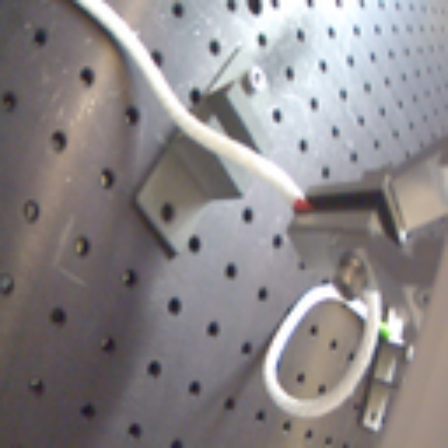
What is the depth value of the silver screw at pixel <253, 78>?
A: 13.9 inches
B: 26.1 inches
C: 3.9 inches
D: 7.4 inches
D: 7.4 inches
